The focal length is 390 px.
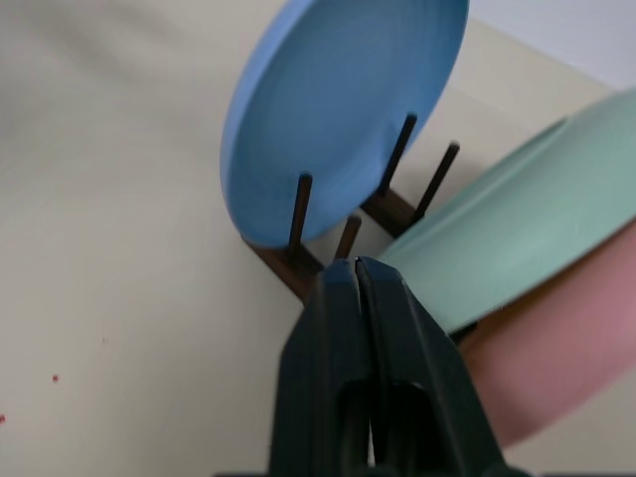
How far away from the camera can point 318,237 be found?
302 mm

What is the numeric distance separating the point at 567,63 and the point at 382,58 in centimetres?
41.6

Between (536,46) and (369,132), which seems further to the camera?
(536,46)

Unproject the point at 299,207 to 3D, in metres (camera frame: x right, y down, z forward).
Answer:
(-0.008, -0.017, 0.215)

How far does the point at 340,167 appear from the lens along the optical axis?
28.0 cm

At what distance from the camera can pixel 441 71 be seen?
26.5 cm

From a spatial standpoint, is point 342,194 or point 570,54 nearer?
point 342,194

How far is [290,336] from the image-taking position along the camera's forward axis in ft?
0.234

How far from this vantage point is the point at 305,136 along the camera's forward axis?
0.756 feet

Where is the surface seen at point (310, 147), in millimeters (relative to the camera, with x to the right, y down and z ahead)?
(-2, -55, 240)

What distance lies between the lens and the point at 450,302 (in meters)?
0.118

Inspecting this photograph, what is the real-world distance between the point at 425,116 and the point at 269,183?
0.140m

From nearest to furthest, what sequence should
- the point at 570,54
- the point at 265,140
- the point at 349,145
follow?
the point at 265,140 → the point at 349,145 → the point at 570,54

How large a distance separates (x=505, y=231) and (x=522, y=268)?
0.013 metres

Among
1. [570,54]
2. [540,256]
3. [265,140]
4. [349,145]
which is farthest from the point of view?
[570,54]

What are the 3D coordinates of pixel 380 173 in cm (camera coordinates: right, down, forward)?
(5.1, -5.0, 30.2)

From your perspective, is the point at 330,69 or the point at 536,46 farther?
the point at 536,46

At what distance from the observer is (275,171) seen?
0.221 meters

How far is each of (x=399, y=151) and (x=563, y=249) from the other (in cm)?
17.4

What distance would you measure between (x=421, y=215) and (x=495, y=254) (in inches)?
7.18

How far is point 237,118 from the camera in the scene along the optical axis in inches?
5.68

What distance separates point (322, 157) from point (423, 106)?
0.089m

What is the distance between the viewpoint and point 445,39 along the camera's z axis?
0.246 m
